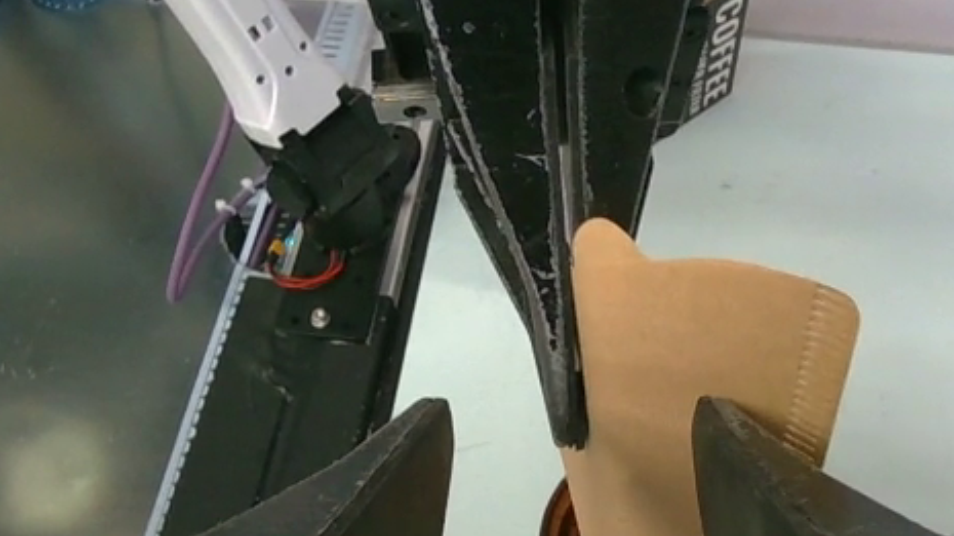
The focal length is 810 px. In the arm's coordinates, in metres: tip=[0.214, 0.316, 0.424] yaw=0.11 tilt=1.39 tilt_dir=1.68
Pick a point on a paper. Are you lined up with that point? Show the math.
Paper: at (676, 331)
Going straight down, the gripper lands at: (566, 501)
Offset right in the picture ≈ 0.020 m
Offset up in the picture ≈ 0.014 m
Picture right, in the arm's axes = (cos(yaw), sin(yaw)) = (cos(0.11), sin(0.11)) = (0.994, 0.110)
Picture up, in the arm's axes = (-sin(yaw), cos(yaw)) = (-0.110, 0.994)
Move = offset right * picture right + offset up * picture up = 0.020 * (0.994, 0.110) + 0.014 * (-0.110, 0.994) = (0.018, 0.016) m
Target = tip + move = (0.214, 0.316) + (0.018, 0.016) = (0.232, 0.332) m
Length of the move = sqrt(0.018^2 + 0.016^2) = 0.024 m
Lined up (within 0.02 m)? 0.024 >= 0.02, so no
